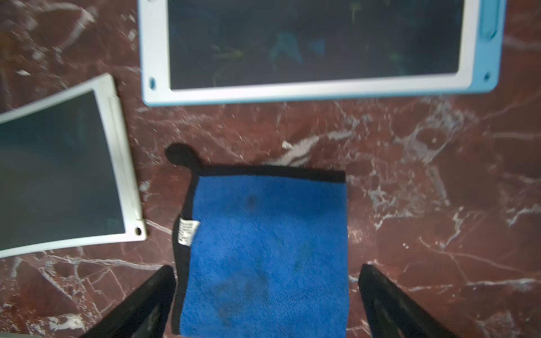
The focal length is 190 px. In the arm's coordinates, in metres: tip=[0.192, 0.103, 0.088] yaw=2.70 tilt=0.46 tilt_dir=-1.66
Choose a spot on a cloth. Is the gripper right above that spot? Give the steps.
Cloth: pixel (269, 234)
Going straight down, the gripper lands at: (280, 229)
Offset right in the image ≈ -0.009 m
Offset up in the image ≈ -0.004 m
Image right, in the arm's axes = (cos(yaw), sin(yaw)) = (cos(2.70), sin(2.70)) = (-0.904, 0.427)
Image up, in the arm's axes = (-sin(yaw), cos(yaw)) = (-0.427, -0.904)
Move = offset right × image right + offset up × image up = -0.009 × (-0.904, 0.427) + (-0.004) × (-0.427, -0.904) = (0.010, 0.000) m
New position = tip + move = (0.192, 0.103) + (0.010, 0.000) = (0.202, 0.103) m
Distance to move = √(0.010² + 0.000²) = 0.010 m
Lined up (within 0.02 m)? 0.010 < 0.02, so yes
